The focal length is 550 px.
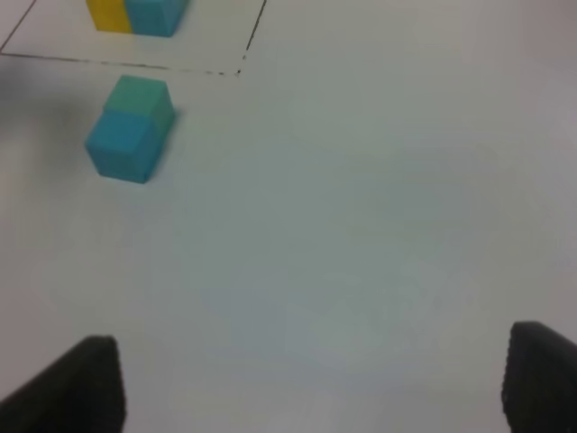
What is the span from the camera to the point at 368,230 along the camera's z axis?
39.9 centimetres

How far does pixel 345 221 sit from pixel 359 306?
0.224 feet

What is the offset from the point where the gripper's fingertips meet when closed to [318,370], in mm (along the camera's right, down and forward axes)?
(15, 65, 220)

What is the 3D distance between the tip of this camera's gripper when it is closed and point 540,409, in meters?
0.05

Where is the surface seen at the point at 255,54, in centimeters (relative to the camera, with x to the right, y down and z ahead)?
(-3.3, -15.2, 51.4)

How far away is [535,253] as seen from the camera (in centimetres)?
38.5

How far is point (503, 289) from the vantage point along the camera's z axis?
0.37m

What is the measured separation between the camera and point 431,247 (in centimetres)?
38.9

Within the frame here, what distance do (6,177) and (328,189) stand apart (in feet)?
0.82

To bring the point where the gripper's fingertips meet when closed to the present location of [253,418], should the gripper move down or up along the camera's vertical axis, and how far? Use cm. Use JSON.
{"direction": "down", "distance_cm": 8.8}

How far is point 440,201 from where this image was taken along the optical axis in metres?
0.41

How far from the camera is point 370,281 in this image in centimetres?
37.4

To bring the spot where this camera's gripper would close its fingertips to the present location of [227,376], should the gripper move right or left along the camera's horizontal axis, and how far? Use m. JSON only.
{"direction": "left", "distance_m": 0.041}

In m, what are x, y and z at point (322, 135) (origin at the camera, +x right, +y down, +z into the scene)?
(0.026, -0.067, 0.453)

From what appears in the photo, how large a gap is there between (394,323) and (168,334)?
146 millimetres

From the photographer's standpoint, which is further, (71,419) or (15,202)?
(15,202)

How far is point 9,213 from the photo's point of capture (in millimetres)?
411

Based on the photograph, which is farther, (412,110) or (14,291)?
(412,110)

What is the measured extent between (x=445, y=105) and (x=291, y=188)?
157 millimetres

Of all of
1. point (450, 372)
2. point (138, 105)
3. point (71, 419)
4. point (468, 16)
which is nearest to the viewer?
point (71, 419)

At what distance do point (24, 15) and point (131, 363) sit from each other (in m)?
0.40

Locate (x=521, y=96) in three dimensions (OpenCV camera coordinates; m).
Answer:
(0.197, -0.103, 0.473)

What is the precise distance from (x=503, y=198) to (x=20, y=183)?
0.37 m

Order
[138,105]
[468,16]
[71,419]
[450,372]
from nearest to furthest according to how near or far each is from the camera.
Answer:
[71,419] → [450,372] → [138,105] → [468,16]

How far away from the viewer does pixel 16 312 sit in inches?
14.36

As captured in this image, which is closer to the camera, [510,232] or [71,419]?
[71,419]

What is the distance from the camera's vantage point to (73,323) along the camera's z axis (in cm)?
36.0
